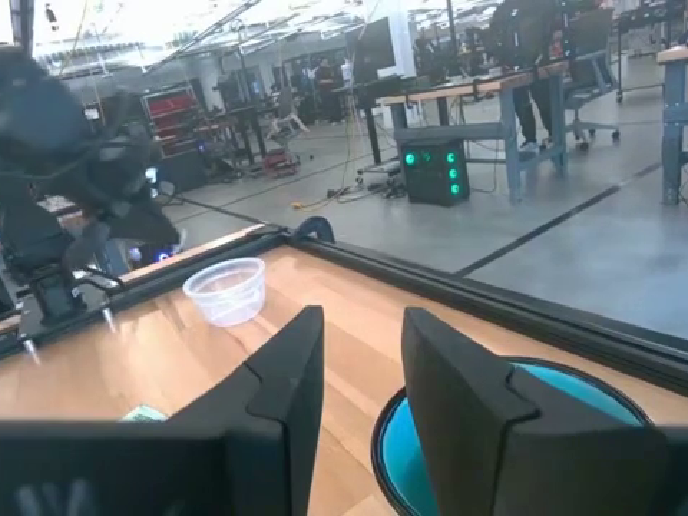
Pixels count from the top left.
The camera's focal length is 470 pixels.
Out of pixel 538,69 and pixel 384,29, which one is the farther away? Reply in plain English. Farther: pixel 384,29
How far is pixel 422,191 from me, looking through this camera? Round it. Reply in plain English. Around 364 centimetres.
From this vantage point, how far off is pixel 402,413? Round it. Reply in plain English. Estimated at 23 centimetres.
How far is pixel 627,65 from where the picture was taken? Round it. Reply in plain English. 412 centimetres from the camera.
What depth does the camera see pixel 412,82 at? Round it. Reply in plain English. That's 339 centimetres.
Estimate the distance between the camera and pixel 634,171. Round it. Reply in plain English. I'd estimate 332 centimetres.
